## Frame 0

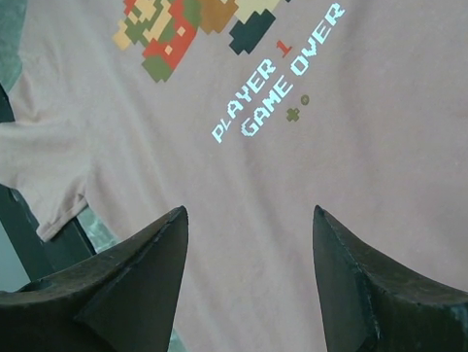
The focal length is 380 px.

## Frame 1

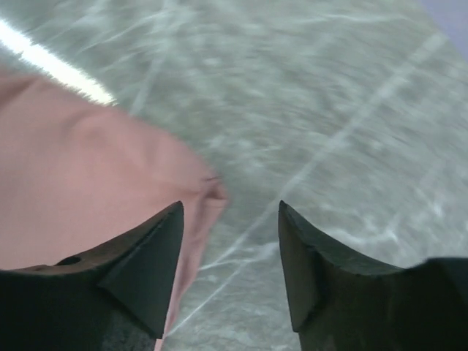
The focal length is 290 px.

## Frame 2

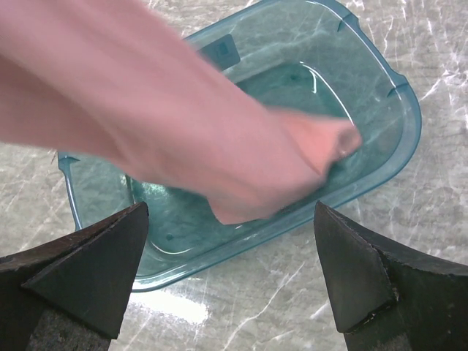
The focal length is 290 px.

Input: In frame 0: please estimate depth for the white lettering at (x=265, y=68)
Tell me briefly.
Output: The depth of the white lettering at (x=265, y=68) is 29.1 centimetres.
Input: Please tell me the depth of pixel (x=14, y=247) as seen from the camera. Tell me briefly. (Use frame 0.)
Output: From the lens, pixel (x=14, y=247) is about 50.8 centimetres away.
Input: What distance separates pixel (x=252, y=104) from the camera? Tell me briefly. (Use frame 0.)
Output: The z-distance from the camera to pixel (x=252, y=104) is 29.9 centimetres.
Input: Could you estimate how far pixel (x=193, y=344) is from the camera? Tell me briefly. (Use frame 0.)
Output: Pixel (x=193, y=344) appears at a camera distance of 34.6 centimetres.
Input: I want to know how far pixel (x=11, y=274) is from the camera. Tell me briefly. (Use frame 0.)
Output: The camera is separated from pixel (x=11, y=274) by 51.6 centimetres.
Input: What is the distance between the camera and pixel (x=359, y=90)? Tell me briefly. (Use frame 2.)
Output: The camera depth at pixel (x=359, y=90) is 36.9 centimetres.
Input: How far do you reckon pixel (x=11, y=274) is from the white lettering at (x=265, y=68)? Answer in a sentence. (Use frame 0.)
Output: The distance from pixel (x=11, y=274) to the white lettering at (x=265, y=68) is 43.8 centimetres.
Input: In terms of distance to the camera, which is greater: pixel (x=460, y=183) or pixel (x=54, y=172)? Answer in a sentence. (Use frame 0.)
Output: Given pixel (x=460, y=183) and pixel (x=54, y=172), the farther one from the lens is pixel (x=54, y=172).
